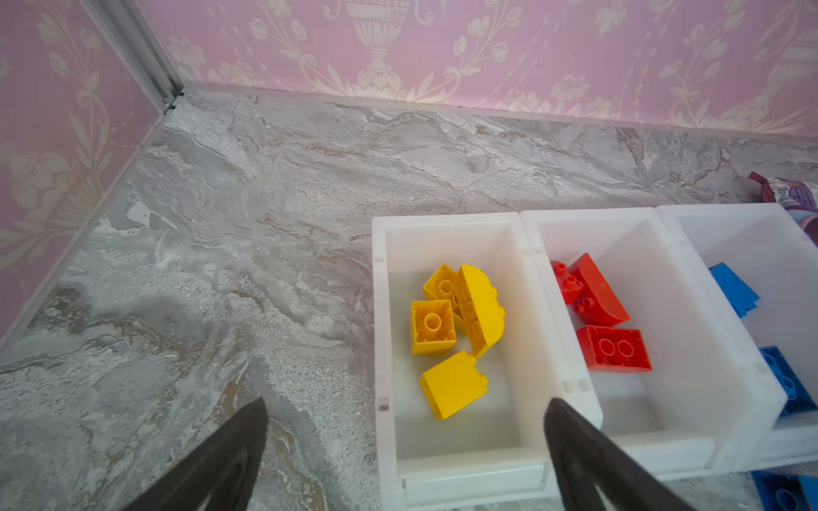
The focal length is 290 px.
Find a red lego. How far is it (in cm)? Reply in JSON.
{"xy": [614, 352], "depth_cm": 24.4}
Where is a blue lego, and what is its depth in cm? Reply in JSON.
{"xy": [742, 297], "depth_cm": 25.9}
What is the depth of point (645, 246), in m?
0.249
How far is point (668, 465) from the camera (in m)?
0.192
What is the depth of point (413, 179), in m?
0.353
